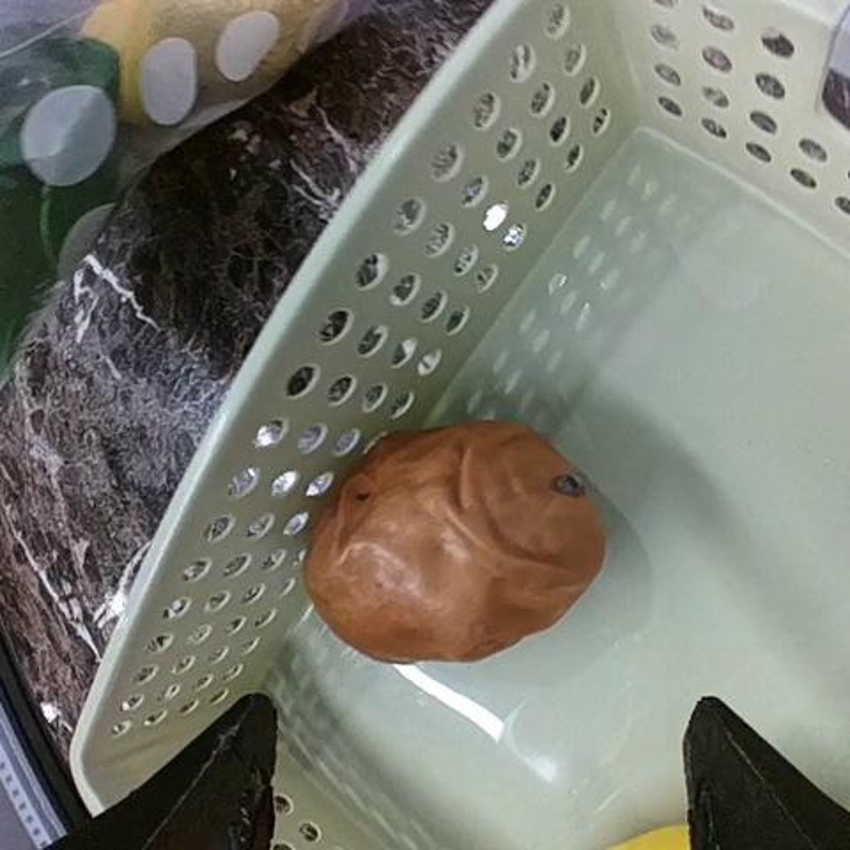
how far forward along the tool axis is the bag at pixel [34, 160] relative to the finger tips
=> 0.082 meters in the pointing direction.
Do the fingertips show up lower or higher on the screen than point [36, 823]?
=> The fingertips are higher in the picture.
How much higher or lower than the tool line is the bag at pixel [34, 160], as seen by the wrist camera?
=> Should be 0.099 meters up.
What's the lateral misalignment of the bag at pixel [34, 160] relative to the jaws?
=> Roughly 0.123 meters to the left for the bag at pixel [34, 160].
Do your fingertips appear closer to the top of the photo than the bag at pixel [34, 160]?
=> No.
